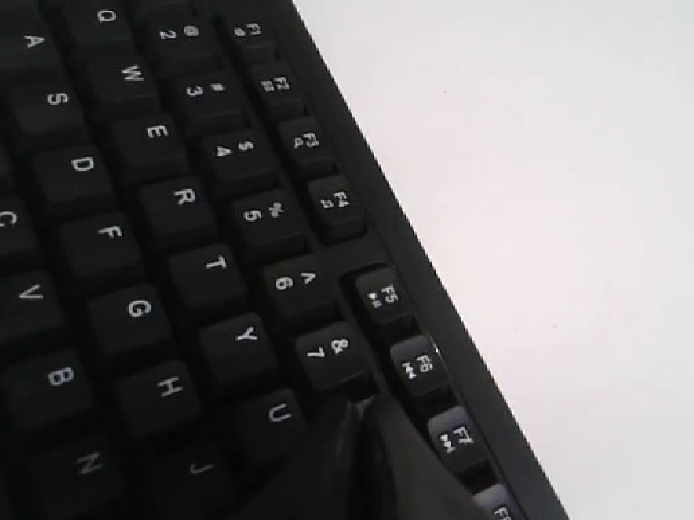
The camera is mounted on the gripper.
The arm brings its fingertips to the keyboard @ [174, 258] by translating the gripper 0.042 metres to the left, 0.028 metres up and 0.045 metres forward.
